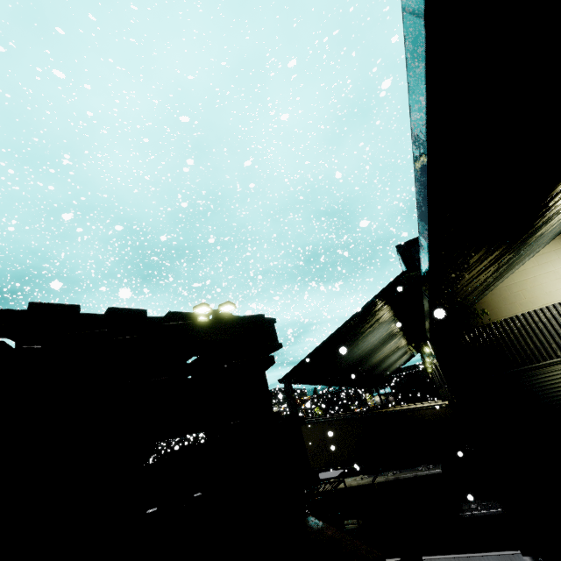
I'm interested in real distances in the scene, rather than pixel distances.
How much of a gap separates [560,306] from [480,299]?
2039mm

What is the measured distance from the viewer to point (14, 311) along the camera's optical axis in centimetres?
110

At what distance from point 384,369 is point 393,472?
1743 cm

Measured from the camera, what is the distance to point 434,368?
59.6 feet

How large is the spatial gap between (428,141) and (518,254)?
7391 millimetres

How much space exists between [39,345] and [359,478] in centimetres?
1035

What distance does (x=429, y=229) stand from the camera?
3176 millimetres

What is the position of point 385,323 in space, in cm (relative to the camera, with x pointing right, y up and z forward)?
(525, -213, 1405)

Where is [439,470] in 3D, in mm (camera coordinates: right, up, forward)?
(4458, -5317, 7859)

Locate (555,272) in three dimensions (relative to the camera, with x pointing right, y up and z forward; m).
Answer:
(8.73, 0.26, 8.91)

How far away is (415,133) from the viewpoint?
2.12 metres

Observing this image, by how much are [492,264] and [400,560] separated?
8158 mm

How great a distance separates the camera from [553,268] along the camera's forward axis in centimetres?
897

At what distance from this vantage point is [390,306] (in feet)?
41.2

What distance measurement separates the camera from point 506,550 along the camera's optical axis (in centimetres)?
678

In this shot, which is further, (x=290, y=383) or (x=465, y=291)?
(x=290, y=383)

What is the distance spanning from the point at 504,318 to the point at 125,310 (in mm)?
11196

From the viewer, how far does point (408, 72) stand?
68.4 inches

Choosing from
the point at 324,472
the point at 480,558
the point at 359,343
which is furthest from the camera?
the point at 324,472

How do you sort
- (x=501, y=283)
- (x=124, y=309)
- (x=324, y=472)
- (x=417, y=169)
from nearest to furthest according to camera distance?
(x=124, y=309) → (x=417, y=169) → (x=501, y=283) → (x=324, y=472)

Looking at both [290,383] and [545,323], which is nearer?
[545,323]

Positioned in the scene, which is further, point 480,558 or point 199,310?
point 199,310

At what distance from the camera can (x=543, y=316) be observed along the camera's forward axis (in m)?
8.70
